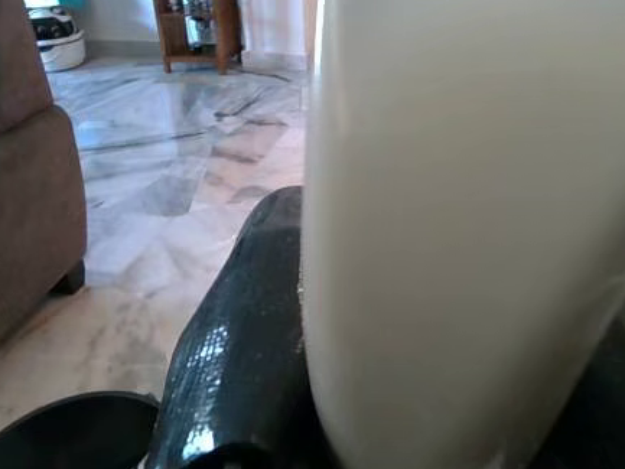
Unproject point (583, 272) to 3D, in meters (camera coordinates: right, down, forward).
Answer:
(0.031, 0.004, 0.066)

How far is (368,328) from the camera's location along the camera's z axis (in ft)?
0.24

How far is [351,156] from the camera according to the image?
0.222 feet

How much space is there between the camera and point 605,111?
55 mm

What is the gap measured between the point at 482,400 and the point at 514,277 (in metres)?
0.02

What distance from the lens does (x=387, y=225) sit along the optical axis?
0.07 meters

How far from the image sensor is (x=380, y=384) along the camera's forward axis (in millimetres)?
77

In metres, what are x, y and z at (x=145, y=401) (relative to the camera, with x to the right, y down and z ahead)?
(-0.219, 0.219, 0.777)

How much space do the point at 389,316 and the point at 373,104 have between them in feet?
0.08

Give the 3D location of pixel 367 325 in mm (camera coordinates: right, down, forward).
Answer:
(7, 11, 72)

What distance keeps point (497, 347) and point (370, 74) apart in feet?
0.12

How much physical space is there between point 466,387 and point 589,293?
20 mm

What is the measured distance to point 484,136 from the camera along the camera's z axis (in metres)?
0.06

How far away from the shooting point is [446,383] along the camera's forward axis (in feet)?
0.25

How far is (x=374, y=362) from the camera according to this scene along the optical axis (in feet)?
0.25

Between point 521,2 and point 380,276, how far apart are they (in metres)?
0.03

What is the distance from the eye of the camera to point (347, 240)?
0.225 ft
